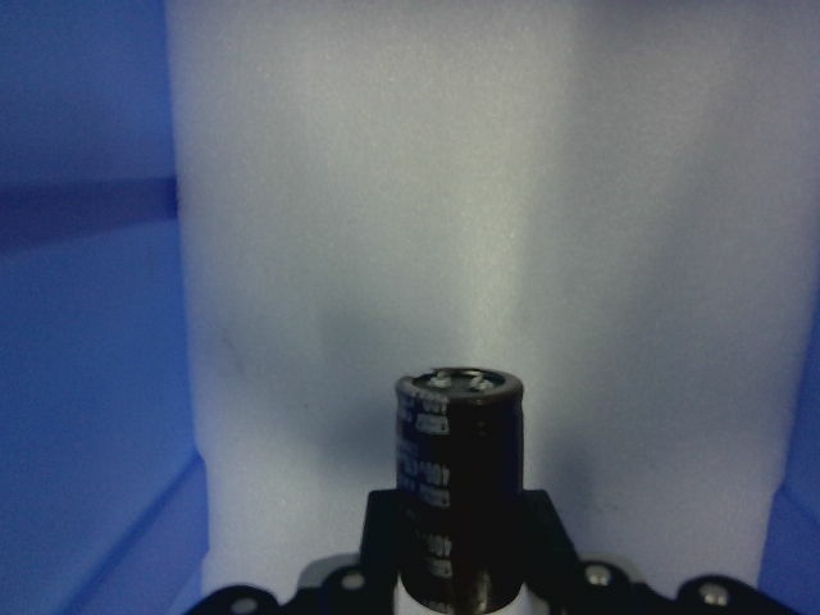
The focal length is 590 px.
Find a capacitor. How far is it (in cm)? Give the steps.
Pixel: (459, 422)
Edge pixels: (399, 491), (520, 491)
Apparent size = 520 − 399 = 121 px
Actual size ≈ 2.8 cm
Distance from the camera = focal length × actual size ÷ apparent size = 590 × 2.8 ÷ 121 = 13.7 cm
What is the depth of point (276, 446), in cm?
18.7
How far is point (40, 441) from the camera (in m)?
0.121
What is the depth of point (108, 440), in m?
0.145
